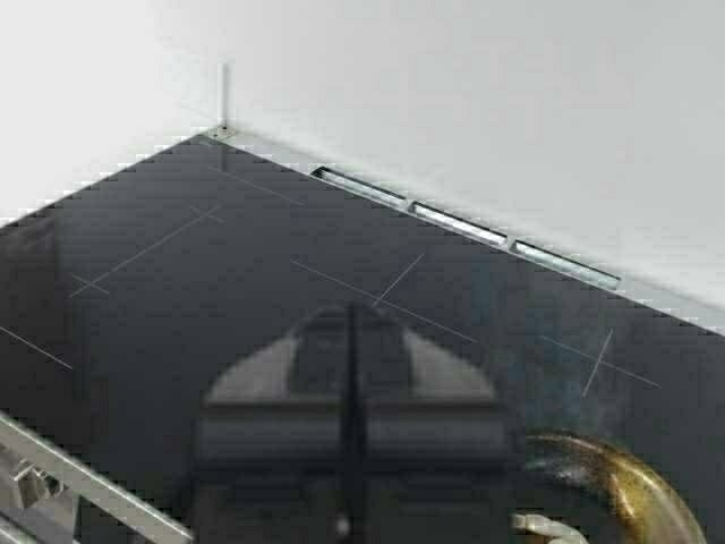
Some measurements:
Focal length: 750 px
Range to the shrimp at 544,525 in mm? Just the number.
592

Camera distance of the spot at pixel 608,126 in mm? Just the number.
858

Can you tell if the spot at pixel 566,453 is more than 910 mm away from the camera? Return a boolean.
false

